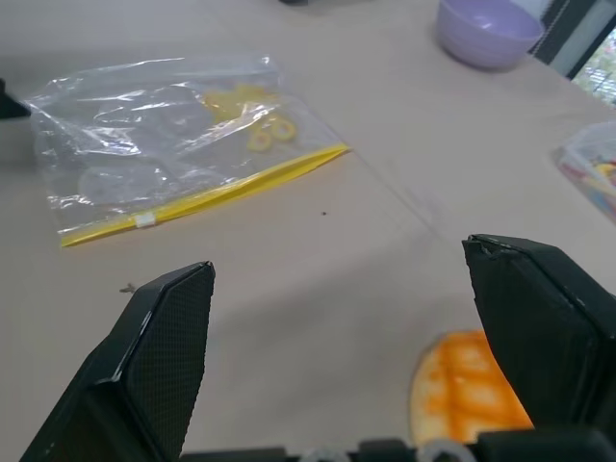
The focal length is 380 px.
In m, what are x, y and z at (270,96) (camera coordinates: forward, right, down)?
(0.327, -0.028, -0.116)

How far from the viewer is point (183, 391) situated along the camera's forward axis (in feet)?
0.25

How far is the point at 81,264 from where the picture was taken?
0.684 feet

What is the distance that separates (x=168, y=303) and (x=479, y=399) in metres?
0.17

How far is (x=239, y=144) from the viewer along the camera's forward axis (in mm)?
287

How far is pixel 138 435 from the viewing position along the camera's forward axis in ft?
0.20

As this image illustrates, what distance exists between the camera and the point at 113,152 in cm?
25.9

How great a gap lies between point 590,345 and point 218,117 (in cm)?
28.6

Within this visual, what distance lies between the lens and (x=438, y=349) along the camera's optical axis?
0.679ft

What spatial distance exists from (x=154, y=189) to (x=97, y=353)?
202mm

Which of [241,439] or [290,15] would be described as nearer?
[241,439]

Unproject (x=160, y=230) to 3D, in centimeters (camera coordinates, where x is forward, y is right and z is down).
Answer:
(23.2, -8.7, 0.0)

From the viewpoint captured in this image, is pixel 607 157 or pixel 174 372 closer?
pixel 174 372

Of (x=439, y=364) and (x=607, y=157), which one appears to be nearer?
(x=439, y=364)

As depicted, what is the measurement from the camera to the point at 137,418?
60 mm

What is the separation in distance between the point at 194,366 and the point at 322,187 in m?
0.21

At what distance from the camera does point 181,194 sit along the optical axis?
0.25 meters
